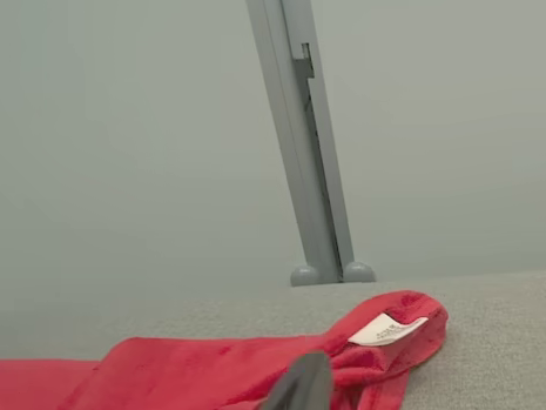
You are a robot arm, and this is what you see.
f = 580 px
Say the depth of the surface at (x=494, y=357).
That's 27.2 centimeters.

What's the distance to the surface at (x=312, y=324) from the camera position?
I'd say 35.5 centimeters.

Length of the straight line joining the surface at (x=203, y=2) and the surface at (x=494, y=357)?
Somewhere around 55.2 centimeters.

